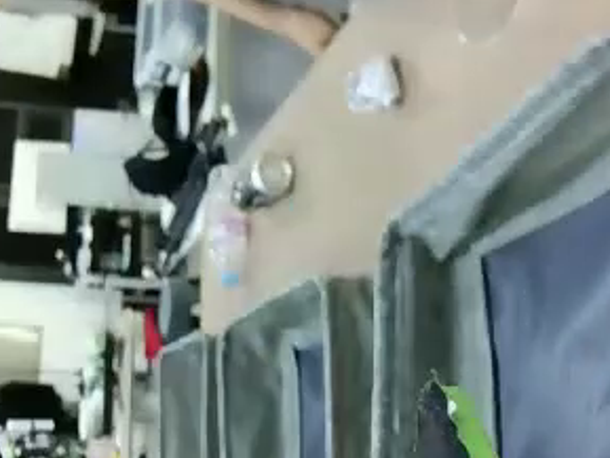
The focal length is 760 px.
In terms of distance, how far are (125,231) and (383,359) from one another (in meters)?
4.63

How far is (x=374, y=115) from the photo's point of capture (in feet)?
2.39

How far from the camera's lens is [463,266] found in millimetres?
541

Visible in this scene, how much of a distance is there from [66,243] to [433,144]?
4.92 metres

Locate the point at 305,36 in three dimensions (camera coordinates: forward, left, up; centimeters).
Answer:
(103.7, -0.4, 26.1)

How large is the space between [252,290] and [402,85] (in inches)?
18.09

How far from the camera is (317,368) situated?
2.596ft

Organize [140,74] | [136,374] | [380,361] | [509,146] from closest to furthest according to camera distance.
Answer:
[509,146]
[380,361]
[140,74]
[136,374]

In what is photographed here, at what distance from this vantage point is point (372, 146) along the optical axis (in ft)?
2.39

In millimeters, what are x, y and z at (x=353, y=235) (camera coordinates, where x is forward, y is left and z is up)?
(755, -48, -6)

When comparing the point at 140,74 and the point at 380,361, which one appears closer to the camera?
the point at 380,361

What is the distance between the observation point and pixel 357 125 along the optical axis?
2.516 feet

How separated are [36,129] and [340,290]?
5.57m

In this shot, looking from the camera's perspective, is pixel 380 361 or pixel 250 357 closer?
pixel 380 361

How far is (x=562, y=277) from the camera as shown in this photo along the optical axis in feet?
1.46

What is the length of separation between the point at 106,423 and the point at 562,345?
2324 millimetres

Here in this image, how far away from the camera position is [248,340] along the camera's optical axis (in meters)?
0.85

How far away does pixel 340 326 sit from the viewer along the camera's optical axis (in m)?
0.60

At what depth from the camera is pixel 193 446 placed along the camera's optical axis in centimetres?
114.1

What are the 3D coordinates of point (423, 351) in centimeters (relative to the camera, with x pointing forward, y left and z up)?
(53.0, -8.3, -8.4)

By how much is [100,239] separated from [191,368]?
156.25 inches

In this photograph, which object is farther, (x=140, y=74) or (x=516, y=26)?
(x=140, y=74)

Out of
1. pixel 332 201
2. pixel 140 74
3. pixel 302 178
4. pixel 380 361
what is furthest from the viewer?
pixel 140 74
